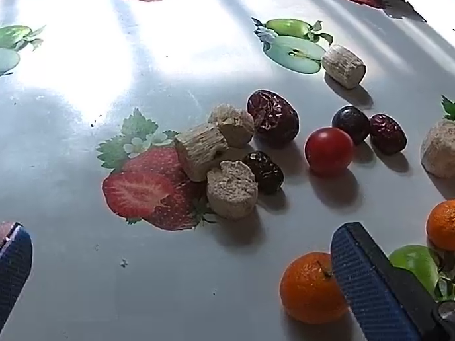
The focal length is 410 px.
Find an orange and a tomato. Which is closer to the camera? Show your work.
Orange: at (310, 295), depth ≈ 15.9 cm
Tomato: at (329, 148), depth ≈ 23.0 cm
Depths: 15.9 < 23.0
Closer to the camera: orange
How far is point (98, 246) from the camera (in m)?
0.200
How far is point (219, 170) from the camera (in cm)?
21.7
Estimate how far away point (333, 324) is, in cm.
17.0
